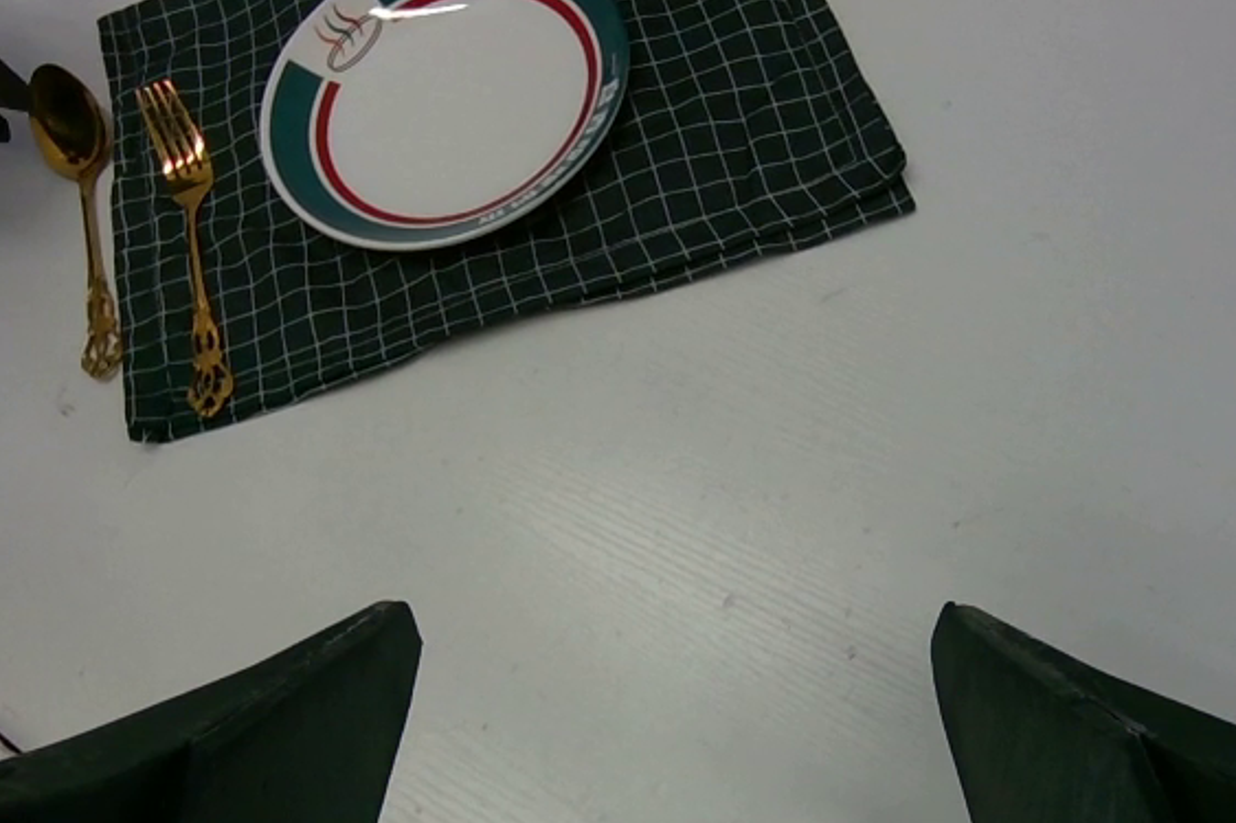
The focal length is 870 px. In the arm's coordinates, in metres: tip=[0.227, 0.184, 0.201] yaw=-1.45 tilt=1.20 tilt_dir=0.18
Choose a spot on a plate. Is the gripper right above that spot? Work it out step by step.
Plate: pixel (435, 106)
Where the gripper would land: (760, 722)
Gap right in the image ~ -0.160 m
Gap up in the image ~ 0.321 m
Image right, in the arm's axes = (cos(yaw), sin(yaw)) = (cos(-1.45), sin(-1.45)) = (0.121, -0.993)
Image up, in the arm's axes = (-sin(yaw), cos(yaw)) = (0.993, 0.121)
Move = gap right * image right + gap up * image up = -0.160 * (0.121, -0.993) + 0.321 * (0.993, 0.121) = (0.299, 0.198) m
Target = tip + move = (0.227, 0.184) + (0.299, 0.198) = (0.526, 0.382) m
Distance to move = sqrt(0.299**2 + 0.198**2) = 0.359 m
Lined up (within 0.02 m)? 0.359 >= 0.02, so no
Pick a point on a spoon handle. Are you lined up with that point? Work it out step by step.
Spoon handle: pixel (102, 354)
Where the gripper would land: (760, 722)
Gap right in the image ~ -0.338 m
Gap up in the image ~ 0.193 m
Image right, in the arm's axes = (cos(yaw), sin(yaw)) = (cos(-1.45), sin(-1.45)) = (0.121, -0.993)
Image up, in the arm's axes = (-sin(yaw), cos(yaw)) = (0.993, 0.121)
Move = gap right * image right + gap up * image up = -0.338 * (0.121, -0.993) + 0.193 * (0.993, 0.121) = (0.151, 0.359) m
Target = tip + move = (0.227, 0.184) + (0.151, 0.359) = (0.378, 0.543) m
Distance to move = sqrt(0.151**2 + 0.359**2) = 0.389 m
Lined up (within 0.02 m)? 0.389 >= 0.02, so no
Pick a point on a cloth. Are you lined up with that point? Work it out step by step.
Cloth: pixel (751, 145)
Where the gripper would land: (760, 722)
Gap right in the image ~ 0.007 m
Gap up in the image ~ 0.270 m
Image right, in the arm's axes = (cos(yaw), sin(yaw)) = (cos(-1.45), sin(-1.45)) = (0.121, -0.993)
Image up, in the arm's axes = (-sin(yaw), cos(yaw)) = (0.993, 0.121)
Move = gap right * image right + gap up * image up = 0.007 * (0.121, -0.993) + 0.270 * (0.993, 0.121) = (0.269, 0.026) m
Target = tip + move = (0.227, 0.184) + (0.269, 0.026) = (0.496, 0.210) m
Distance to move = sqrt(0.269**2 + 0.026**2) = 0.270 m
Lined up (within 0.02 m)? 0.270 >= 0.02, so no
